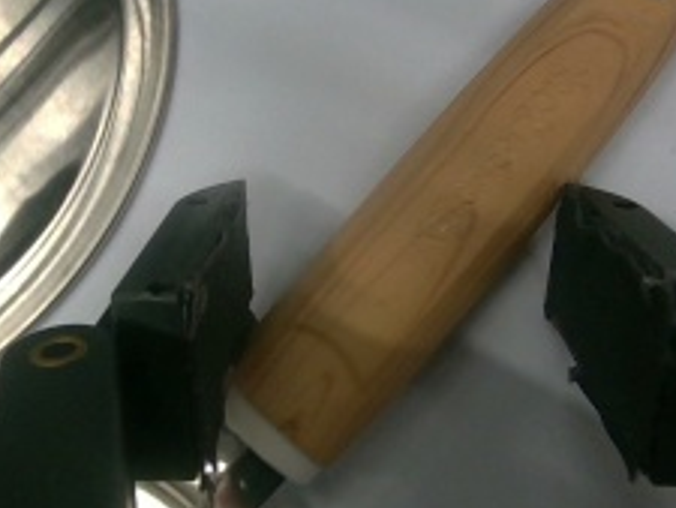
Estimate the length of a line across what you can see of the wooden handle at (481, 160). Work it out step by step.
True span: about 2.2 cm
Edges: (437, 122), (546, 216)
Span in pixels = sqrt((546 - 437)^2 + (216 - 122)^2) = 144 px
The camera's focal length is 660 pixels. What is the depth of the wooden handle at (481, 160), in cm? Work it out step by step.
Distance = focal length * true span / span in pixels = 660 * 2.2 / 144 = 10.1 cm
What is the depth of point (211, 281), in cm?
7.4
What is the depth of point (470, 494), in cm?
10.3
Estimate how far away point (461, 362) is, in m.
0.109
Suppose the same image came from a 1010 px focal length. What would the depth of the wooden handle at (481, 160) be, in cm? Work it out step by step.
Distance = focal length * true span / span in pixels = 1010 * 2.2 / 144 = 15.4 cm
